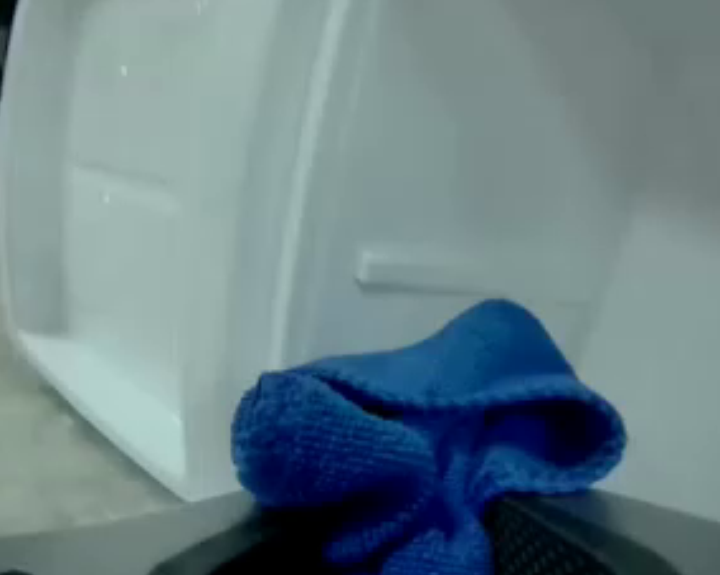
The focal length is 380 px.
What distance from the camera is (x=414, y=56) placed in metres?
0.13

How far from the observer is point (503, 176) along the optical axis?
0.502ft

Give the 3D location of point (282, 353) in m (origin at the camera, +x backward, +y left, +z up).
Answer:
(-0.149, 0.031, -0.026)

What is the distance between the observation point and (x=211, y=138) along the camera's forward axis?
146 millimetres

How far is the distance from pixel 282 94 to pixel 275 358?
98 mm

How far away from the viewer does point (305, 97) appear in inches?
4.74

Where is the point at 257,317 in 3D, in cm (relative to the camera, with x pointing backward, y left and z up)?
(-15.3, 4.1, -1.2)

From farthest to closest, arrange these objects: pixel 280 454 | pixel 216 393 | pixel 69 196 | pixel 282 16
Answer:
pixel 69 196 > pixel 216 393 > pixel 282 16 > pixel 280 454

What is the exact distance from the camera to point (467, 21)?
0.13 meters

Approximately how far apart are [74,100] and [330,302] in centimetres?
28.7

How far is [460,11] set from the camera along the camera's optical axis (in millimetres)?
125

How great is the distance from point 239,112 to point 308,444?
12.0 cm

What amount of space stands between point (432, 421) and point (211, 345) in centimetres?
11.5

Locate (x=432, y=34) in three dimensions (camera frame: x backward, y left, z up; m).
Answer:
(-0.126, -0.025, 0.095)

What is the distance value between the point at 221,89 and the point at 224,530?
14.5cm

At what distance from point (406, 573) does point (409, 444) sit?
37mm

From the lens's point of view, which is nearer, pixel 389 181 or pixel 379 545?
pixel 379 545

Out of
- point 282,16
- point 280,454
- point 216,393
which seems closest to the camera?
point 280,454

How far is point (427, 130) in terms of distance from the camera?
0.14m

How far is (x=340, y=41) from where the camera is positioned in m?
0.12

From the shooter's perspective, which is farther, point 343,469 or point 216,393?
point 216,393

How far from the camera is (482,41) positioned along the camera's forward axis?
0.13 meters

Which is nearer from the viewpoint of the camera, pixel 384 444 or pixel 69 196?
pixel 384 444
